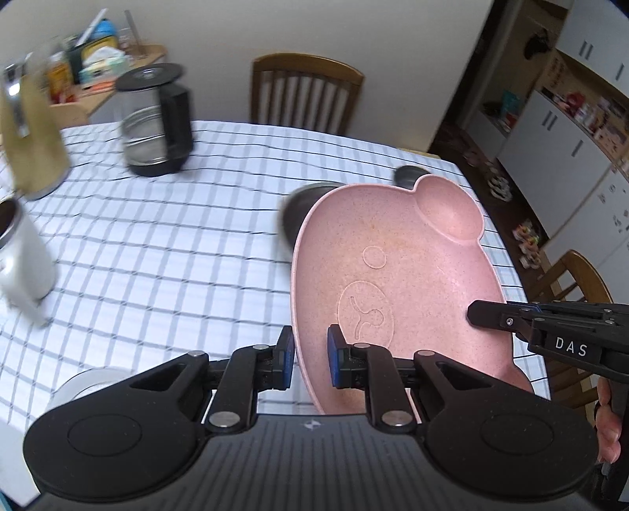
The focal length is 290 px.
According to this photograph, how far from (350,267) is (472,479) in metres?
0.163

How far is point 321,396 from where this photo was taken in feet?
0.464

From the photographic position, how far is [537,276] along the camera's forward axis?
161.5 centimetres

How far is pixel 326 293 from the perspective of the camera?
17.8 centimetres

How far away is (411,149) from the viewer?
1360 millimetres

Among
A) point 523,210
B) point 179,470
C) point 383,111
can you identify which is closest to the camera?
point 179,470

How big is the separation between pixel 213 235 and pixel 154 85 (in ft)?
0.831

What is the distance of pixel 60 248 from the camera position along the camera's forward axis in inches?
13.32

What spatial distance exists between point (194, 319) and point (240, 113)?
3.713 feet

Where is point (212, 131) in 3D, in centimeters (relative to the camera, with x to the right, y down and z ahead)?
(-21.4, -28.1, 56.7)

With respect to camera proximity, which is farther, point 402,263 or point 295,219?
point 295,219

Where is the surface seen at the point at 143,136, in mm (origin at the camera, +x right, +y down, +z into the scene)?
(-280, -210, 402)

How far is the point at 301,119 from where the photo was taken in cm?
120.1

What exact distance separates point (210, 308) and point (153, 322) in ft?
0.250

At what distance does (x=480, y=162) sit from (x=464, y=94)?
0.873 meters

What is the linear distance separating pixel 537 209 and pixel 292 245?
7.424 ft

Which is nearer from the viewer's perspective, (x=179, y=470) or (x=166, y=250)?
(x=179, y=470)

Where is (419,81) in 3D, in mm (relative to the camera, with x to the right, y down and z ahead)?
(473, -791, 1048)

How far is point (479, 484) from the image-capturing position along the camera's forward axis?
0.035 meters

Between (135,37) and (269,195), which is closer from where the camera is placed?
(269,195)

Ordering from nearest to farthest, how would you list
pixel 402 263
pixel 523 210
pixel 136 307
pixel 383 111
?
pixel 402 263
pixel 136 307
pixel 383 111
pixel 523 210

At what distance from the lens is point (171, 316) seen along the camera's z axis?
0.329 m

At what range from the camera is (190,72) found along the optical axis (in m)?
0.975
